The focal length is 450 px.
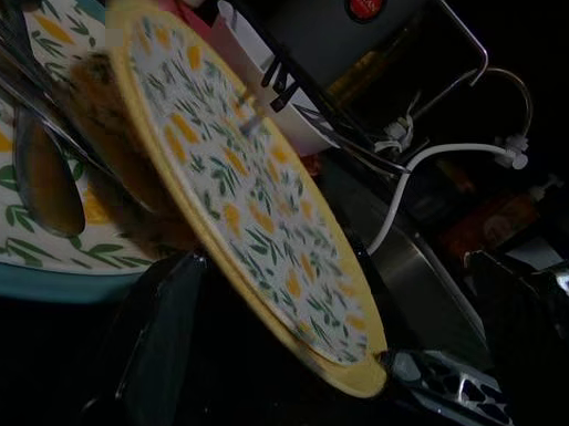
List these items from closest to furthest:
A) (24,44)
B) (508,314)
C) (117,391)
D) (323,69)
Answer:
(117,391) < (508,314) < (24,44) < (323,69)

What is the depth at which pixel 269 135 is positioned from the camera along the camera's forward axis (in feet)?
1.03

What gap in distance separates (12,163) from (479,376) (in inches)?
9.15

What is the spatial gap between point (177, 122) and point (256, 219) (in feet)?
0.20

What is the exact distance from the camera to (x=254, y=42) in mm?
370

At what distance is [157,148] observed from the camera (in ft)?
0.43

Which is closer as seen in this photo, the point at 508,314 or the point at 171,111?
the point at 508,314

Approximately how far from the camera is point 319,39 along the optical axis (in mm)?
527

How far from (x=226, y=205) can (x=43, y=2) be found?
14.2cm

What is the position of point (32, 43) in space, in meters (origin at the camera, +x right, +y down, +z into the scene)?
(-0.109, -0.074, 0.199)

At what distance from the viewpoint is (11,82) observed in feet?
0.49

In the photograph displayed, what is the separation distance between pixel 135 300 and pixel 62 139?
98 millimetres

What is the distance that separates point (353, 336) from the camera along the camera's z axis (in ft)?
0.73

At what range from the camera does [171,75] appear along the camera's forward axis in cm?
20.1

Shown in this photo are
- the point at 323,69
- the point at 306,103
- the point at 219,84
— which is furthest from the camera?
the point at 323,69

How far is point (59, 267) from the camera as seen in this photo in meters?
0.12

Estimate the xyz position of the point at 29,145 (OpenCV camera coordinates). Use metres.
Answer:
(-0.080, -0.021, 0.145)

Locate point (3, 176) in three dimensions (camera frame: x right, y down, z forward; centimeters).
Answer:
(-8.1, -1.1, 13.3)

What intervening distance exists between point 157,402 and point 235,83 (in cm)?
24.2

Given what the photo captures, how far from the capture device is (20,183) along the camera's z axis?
13.6 centimetres

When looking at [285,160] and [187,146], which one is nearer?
[187,146]

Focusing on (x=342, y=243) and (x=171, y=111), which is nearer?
(x=171, y=111)

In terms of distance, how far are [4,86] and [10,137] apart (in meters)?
0.02
